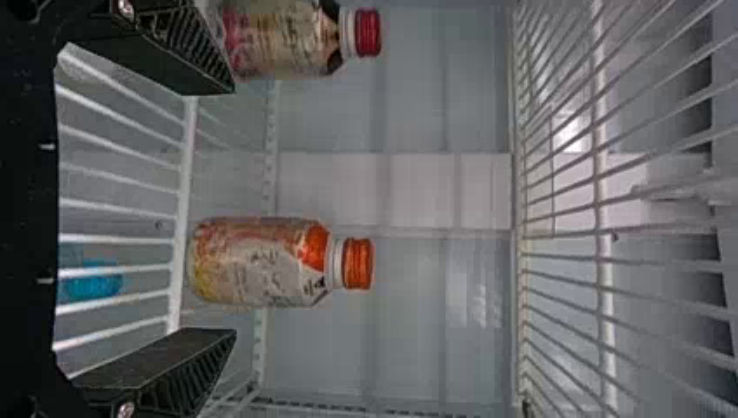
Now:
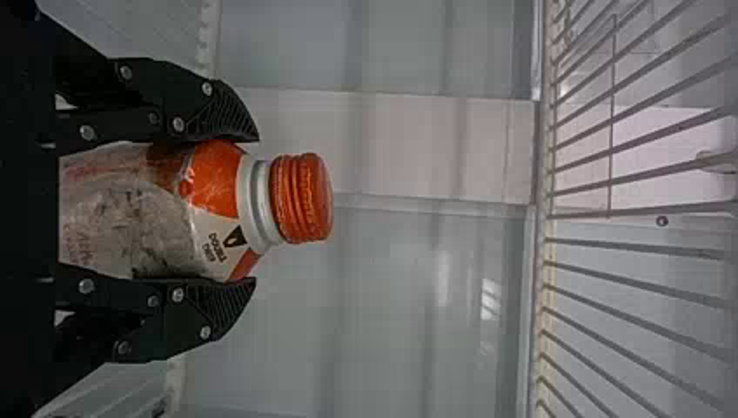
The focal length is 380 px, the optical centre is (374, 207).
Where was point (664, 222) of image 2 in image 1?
[615, 238]
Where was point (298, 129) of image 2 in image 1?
[340, 181]
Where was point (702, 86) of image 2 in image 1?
[633, 137]
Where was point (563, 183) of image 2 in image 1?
[533, 213]
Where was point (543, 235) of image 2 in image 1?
[520, 251]
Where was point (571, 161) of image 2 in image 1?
[539, 197]
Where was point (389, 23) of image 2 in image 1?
[402, 100]
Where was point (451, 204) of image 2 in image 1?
[453, 231]
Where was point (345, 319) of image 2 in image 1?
[379, 318]
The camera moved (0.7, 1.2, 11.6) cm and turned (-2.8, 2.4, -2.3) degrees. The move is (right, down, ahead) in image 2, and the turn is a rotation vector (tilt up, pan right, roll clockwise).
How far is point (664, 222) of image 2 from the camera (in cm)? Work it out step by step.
In image 1: (615, 238)
Lens distortion: small
Corrected for the turn = (615, 238) rotated by (2.8, -2.4, 2.3) degrees = (591, 228)
Disparity in x = 591 - 664 = -73 px
Pixels from centre = 591 - 374 = 217 px
Depth = (focal length * move right - pixels from centre * move ahead) / disparity = (380 * 0.7 - 217 * 11.6) / (-73) = (266 - 2517.2) / (-73) = -2251.2 / (-73) = 30.8 cm
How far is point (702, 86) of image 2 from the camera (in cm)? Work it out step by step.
In image 1: (633, 137)
Lens distortion: small
Corrected for the turn = (633, 137) rotated by (2.8, -2.4, 2.3) degrees = (615, 130)
Disparity in x = 615 - 702 = -87 px
Pixels from centre = 615 - 374 = 241 px
Depth = (focal length * move right - pixels from centre * move ahead) / disparity = (380 * 0.7 - 241 * 11.6) / (-87) = (266 - 2795.6) / (-87) = -2529.6 / (-87) = 29.1 cm
